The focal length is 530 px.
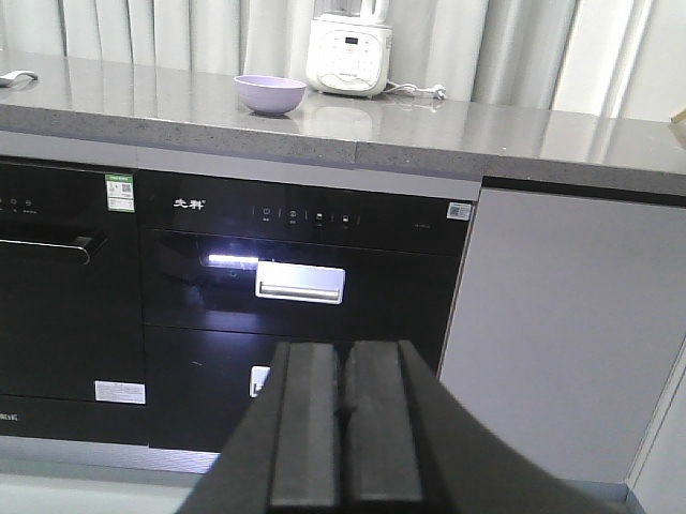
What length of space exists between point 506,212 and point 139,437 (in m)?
0.89

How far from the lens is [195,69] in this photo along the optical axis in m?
1.47

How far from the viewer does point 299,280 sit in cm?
100.6

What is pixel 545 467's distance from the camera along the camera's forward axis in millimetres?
1194

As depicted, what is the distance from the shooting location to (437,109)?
128.9 cm

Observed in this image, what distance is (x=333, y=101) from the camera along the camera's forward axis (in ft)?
4.08

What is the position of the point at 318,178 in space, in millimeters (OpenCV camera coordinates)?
(-40, -108, 925)

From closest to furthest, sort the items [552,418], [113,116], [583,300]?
[113,116] < [583,300] < [552,418]

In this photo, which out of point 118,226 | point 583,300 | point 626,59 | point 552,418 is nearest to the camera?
point 118,226

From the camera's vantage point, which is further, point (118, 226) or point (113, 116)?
point (118, 226)

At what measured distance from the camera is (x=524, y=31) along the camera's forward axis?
1.45 metres

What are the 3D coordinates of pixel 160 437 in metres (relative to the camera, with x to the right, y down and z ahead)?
(-0.390, 0.424, 1.150)

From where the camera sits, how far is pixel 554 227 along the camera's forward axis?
0.97 meters

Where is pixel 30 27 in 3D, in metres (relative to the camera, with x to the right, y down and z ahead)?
(-0.836, -0.574, 1.438)

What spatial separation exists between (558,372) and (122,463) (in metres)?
0.95

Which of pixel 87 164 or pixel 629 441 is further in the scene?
pixel 629 441

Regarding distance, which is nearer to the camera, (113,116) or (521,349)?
(113,116)

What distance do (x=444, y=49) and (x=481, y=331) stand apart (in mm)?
804

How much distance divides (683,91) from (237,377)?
141.0 cm

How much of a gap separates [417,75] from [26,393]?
1210 mm

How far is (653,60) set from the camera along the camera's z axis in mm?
1451

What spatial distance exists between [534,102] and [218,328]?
107.1 centimetres

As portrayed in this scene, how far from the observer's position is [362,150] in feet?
2.94
